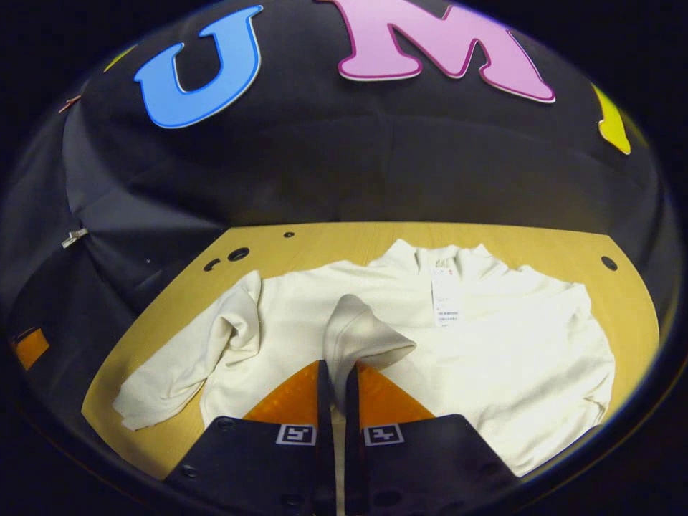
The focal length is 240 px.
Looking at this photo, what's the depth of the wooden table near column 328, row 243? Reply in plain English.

The wooden table near column 328, row 243 sits 47.2 centimeters from the camera.

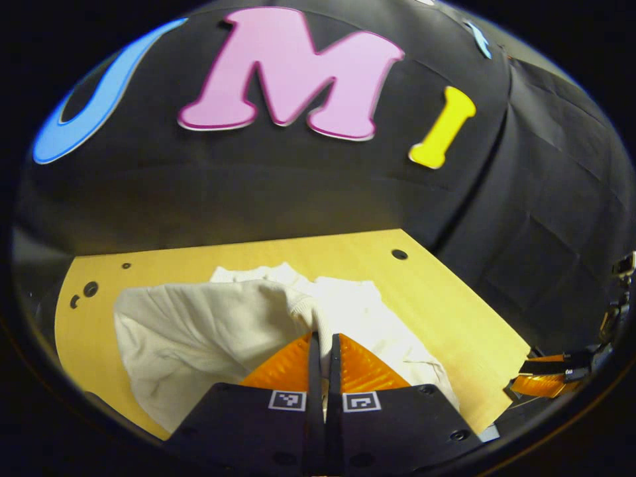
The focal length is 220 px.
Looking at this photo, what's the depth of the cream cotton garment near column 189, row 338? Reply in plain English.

The cream cotton garment near column 189, row 338 sits 17.7 centimeters from the camera.

